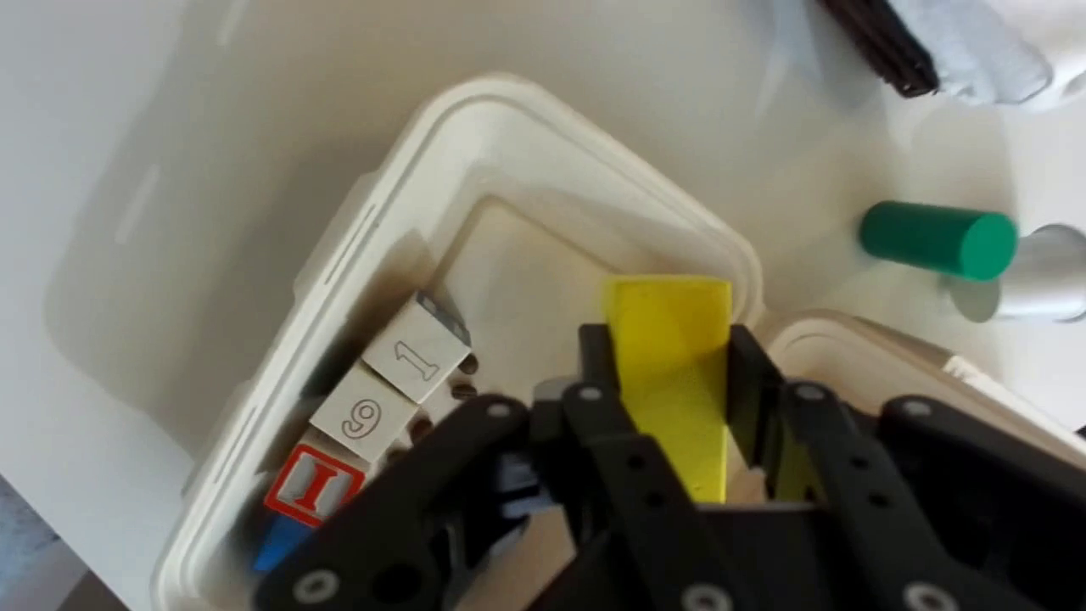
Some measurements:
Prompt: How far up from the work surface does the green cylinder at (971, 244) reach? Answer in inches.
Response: roughly 2.4in

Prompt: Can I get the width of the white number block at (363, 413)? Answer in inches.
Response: roughly 1.2in

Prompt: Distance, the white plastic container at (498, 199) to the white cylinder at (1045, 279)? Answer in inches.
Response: roughly 10.7in

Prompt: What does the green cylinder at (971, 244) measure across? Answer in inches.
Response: roughly 1.1in

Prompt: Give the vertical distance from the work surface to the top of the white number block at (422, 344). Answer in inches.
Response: roughly 1.4in

